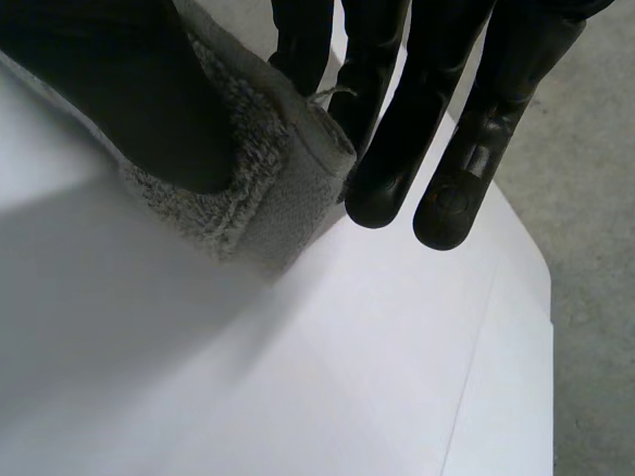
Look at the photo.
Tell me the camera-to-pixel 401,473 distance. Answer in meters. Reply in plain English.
I'd say 0.238 m.
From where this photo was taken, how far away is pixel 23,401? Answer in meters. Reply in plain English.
Maybe 0.134 m.
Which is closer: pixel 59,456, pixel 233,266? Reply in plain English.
It looks like pixel 59,456 is nearer.
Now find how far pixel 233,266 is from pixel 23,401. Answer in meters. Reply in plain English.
~0.105 m
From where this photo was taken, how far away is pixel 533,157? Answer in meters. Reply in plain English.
Pixel 533,157 sits about 0.642 m away.
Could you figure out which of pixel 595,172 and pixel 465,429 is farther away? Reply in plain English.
Pixel 595,172 is the farther one.
